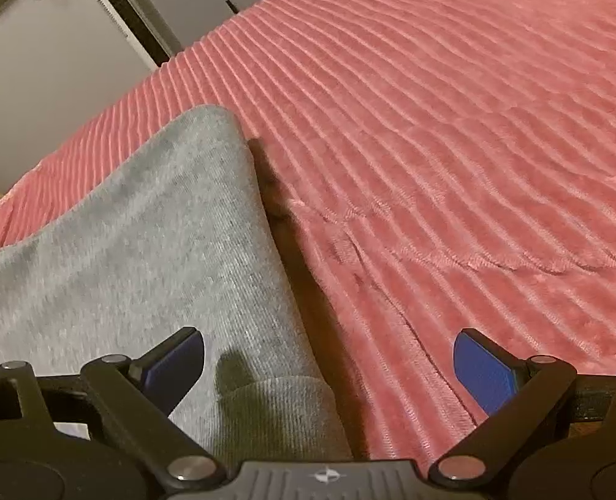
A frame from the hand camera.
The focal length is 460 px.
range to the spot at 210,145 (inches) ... 9.5
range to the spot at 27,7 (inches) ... 56.4
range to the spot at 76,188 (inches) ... 16.7
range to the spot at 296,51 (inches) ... 15.3
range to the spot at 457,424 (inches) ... 6.1
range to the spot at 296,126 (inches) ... 12.1
